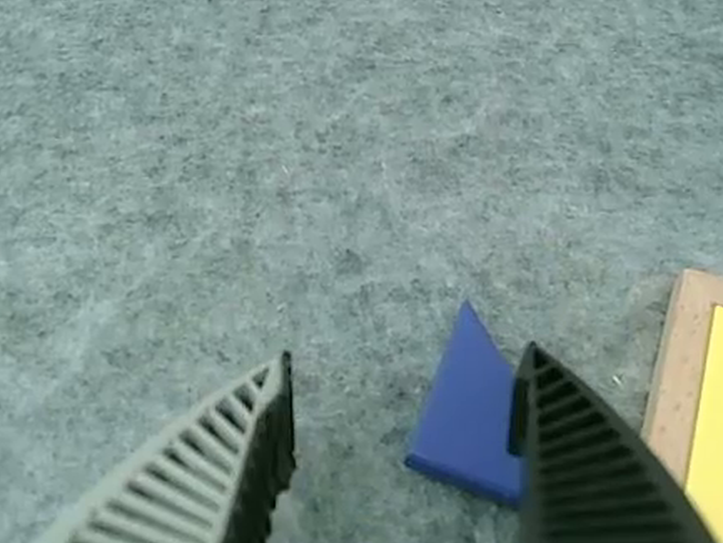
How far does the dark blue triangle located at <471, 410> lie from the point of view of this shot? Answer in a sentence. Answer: Seen from the camera, the dark blue triangle located at <471, 410> lies at a depth of 17.5 centimeters.
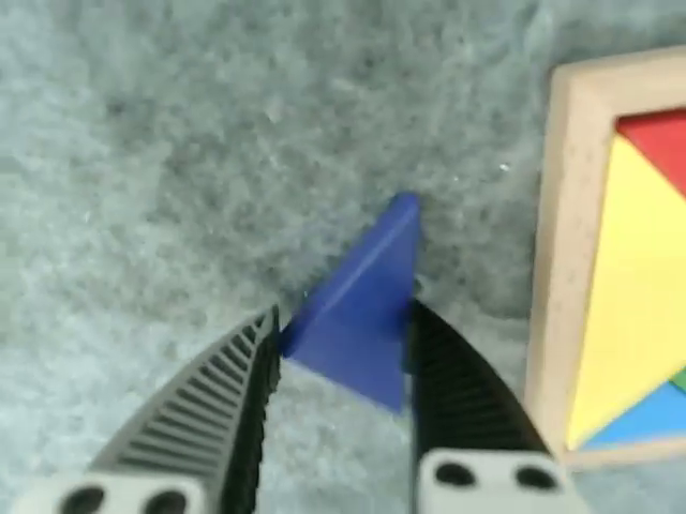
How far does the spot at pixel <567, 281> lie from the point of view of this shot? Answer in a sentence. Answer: Seen from the camera, the spot at pixel <567, 281> lies at a depth of 12.5 centimeters.
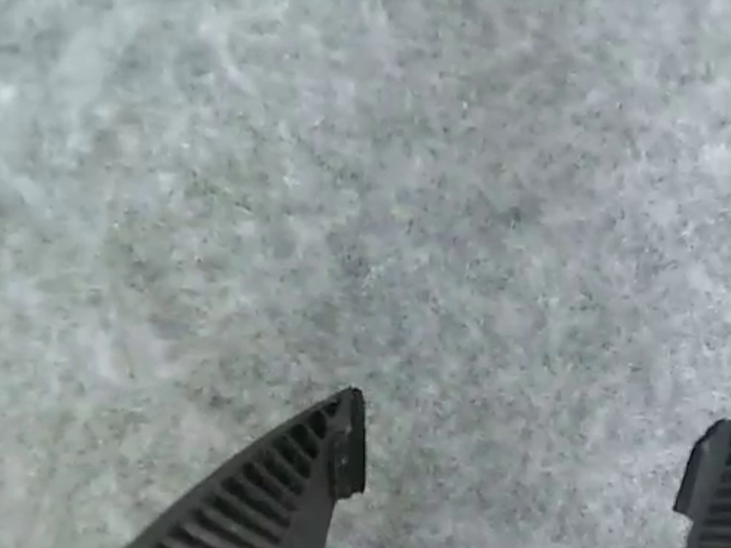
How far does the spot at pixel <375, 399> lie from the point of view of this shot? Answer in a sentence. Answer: Seen from the camera, the spot at pixel <375, 399> lies at a depth of 14.1 centimeters.
